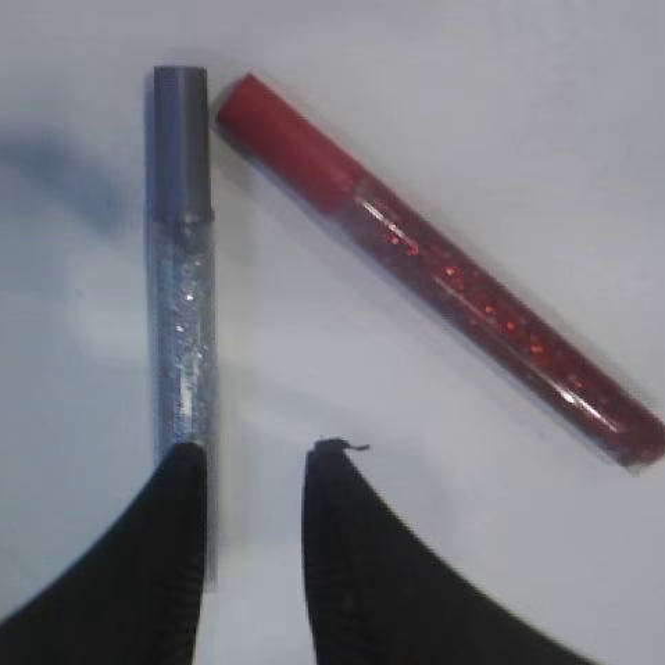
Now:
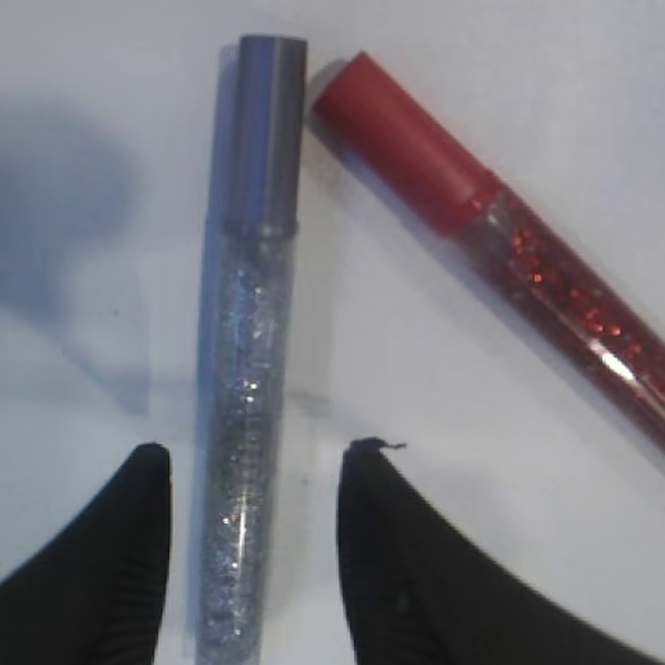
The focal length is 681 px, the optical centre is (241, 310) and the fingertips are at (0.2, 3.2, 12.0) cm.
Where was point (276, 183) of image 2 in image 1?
[191, 181]
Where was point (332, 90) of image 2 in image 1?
[229, 105]
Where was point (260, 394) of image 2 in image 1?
[194, 351]
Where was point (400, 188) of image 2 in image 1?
[289, 178]
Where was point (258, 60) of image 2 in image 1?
[168, 87]
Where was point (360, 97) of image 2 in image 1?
[250, 109]
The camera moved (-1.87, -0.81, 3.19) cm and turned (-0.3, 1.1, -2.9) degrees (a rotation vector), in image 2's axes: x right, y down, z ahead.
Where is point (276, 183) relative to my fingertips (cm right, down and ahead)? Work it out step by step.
Match in image 1: (191, 181)
Lens distortion: small
Without the rotation = (191, 181) rotated by (0.3, -1.1, 2.9) degrees = (184, 174)
Parallax in x = 184 − 276 = -92 px
Pixels from centre = 184 − 241 = -57 px
Depth = (focal length × move right − pixels from centre × move ahead) ÷ parallax = (681 × (-1.87) − (-57) × 3.19) ÷ (-92) = (-1273.47 − (-181.83)) ÷ (-92) = -1091.64 ÷ (-92) = 11.9 cm
Right of the camera = (x − centre x) × depth ÷ focal length = (276 − 241) × 11.9 ÷ 681 = 0.6 cm
Down from the camera = (y − centre y) × depth ÷ focal length = (183 − 310) × 11.9 ÷ 681 = -2.2 cm
Offset = (right, down, depth) − fingertips = (0.6, -2.2, 11.9) − (0.2, 3.2, 12.0) = (0.4, -5.4, -0.1) cm
If I closed now, would that point be between the fingertips? no
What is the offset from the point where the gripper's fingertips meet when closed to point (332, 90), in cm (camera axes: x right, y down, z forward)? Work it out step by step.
Match in image 1: (229, 105)
Lens distortion: small
Without the rotation = (229, 105) rotated by (0.3, -1.1, 2.9) degrees = (226, 100)
Parallax in x = 226 − 332 = -106 px
Pixels from centre = 226 − 241 = -15 px
Depth = (focal length × move right − pixels from centre × move ahead) ÷ parallax = (681 × (-1.87) − (-15) × 3.19) ÷ (-106) = (-1273.47 − (-47.85)) ÷ (-106) = -1225.62 ÷ (-106) = 11.6 cm
Right of the camera = (x − centre x) × depth ÷ focal length = (332 − 241) × 11.6 ÷ 681 = 1.6 cm
Down from the camera = (y − centre y) × depth ÷ focal length = (90 − 310) × 11.6 ÷ 681 = -3.7 cm
Offset = (right, down, depth) − fingertips = (1.6, -3.7, 11.6) − (0.2, 3.2, 12.0) = (1.4, -6.9, -0.4) cm
If I closed now, would that point be between the fingertips? no
